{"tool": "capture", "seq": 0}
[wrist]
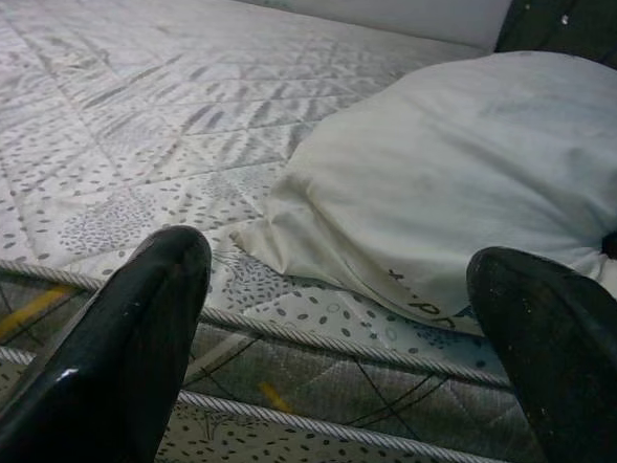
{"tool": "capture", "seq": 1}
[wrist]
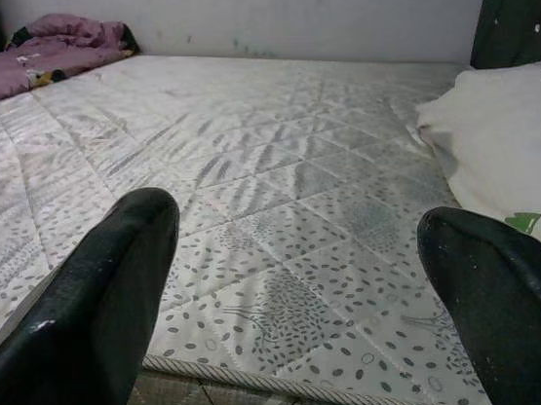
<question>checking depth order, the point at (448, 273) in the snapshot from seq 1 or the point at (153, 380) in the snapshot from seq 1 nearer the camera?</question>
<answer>the point at (448, 273) in the snapshot from seq 1</answer>
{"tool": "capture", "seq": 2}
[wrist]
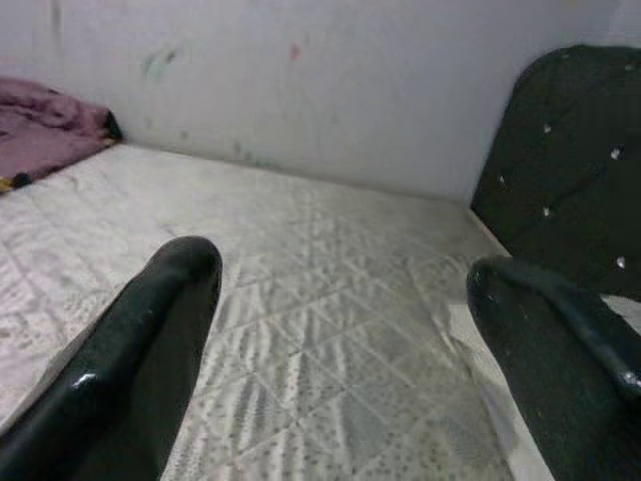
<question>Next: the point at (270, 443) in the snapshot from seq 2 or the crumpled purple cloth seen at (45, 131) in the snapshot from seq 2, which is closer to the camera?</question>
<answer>the point at (270, 443) in the snapshot from seq 2</answer>
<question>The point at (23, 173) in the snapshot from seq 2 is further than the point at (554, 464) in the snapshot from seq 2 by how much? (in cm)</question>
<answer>~89.0 centimetres</answer>
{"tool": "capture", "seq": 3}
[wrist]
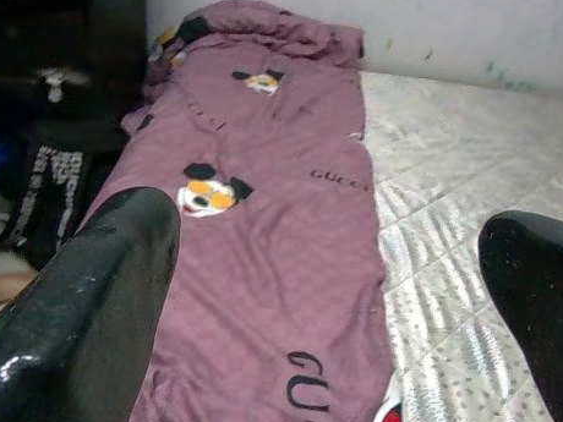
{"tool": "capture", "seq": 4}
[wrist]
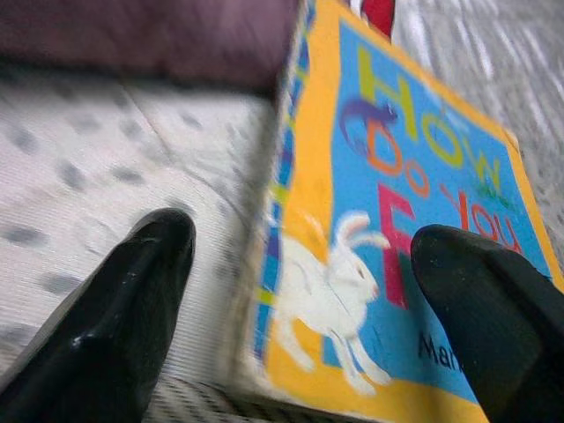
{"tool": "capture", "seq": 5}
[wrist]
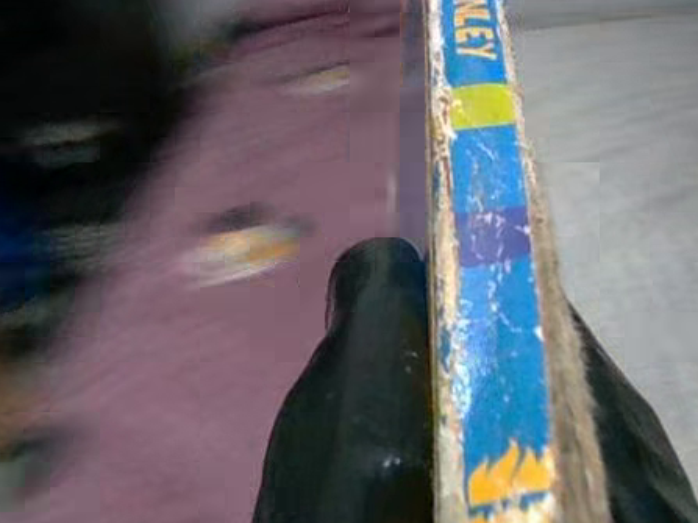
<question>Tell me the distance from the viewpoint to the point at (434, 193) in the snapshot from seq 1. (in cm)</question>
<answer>~54.3 centimetres</answer>
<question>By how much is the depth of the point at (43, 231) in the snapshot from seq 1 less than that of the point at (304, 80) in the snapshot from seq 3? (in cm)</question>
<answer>68.4 centimetres</answer>
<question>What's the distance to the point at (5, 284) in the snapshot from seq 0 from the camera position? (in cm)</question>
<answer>~32.6 centimetres</answer>
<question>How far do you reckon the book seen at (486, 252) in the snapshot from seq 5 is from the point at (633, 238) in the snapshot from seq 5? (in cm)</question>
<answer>~64.2 centimetres</answer>
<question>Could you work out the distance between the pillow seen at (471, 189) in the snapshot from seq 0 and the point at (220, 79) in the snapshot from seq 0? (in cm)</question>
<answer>~57.8 centimetres</answer>
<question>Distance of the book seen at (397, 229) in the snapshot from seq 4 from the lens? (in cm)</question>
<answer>~11.9 centimetres</answer>
